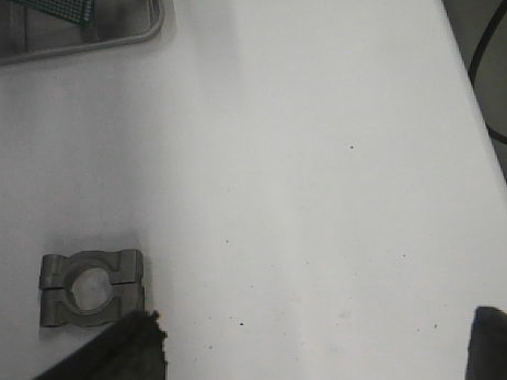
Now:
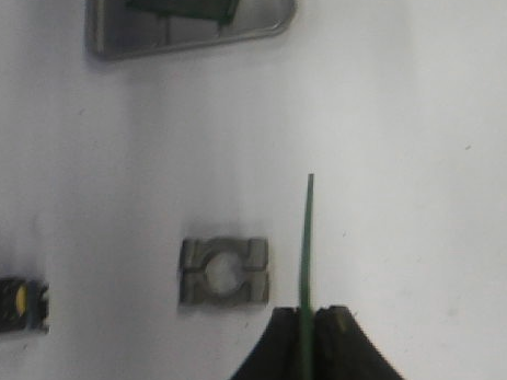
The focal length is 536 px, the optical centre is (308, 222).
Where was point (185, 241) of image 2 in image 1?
[45, 257]
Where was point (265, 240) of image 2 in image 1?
[138, 251]
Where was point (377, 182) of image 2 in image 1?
[259, 184]
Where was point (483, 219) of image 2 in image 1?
[368, 215]
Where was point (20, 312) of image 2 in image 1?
out of view
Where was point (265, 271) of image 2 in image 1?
[139, 284]
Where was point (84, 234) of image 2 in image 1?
out of view
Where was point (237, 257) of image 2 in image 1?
[106, 272]
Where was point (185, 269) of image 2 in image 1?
[45, 289]
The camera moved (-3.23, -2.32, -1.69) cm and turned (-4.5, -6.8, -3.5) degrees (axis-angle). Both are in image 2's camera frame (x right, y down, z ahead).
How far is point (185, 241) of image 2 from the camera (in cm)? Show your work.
Same point in image 1: (45, 257)
Lens distortion: small
Without the rotation = (45, 257) rotated by (4.5, 6.8, 3.5) degrees = (120, 201)
Parallax in x = 120 - 185 = -65 px
Pixels from centre = 120 - 308 = -188 px
Depth = (focal length * move right - pixels from centre * move ahead) / parallax = (536 * (-3.23) - (-188) * (-1.69)) / (-65) = (-1731.28 - 317.72) / (-65) = -2049 / (-65) = 31.5 cm
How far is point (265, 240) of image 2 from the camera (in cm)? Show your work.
Same point in image 1: (138, 251)
Lens distortion: small
Without the rotation = (138, 251) rotated by (4.5, 6.8, 3.5) degrees = (206, 200)
Parallax in x = 206 - 265 = -59 px
Pixels from centre = 206 - 308 = -102 px
Depth = (focal length * move right - pixels from centre * move ahead) / parallax = (536 * (-3.23) - (-102) * (-1.69)) / (-59) = (-1731.28 - 172.38) / (-59) = -1903.66 / (-59) = 32.3 cm
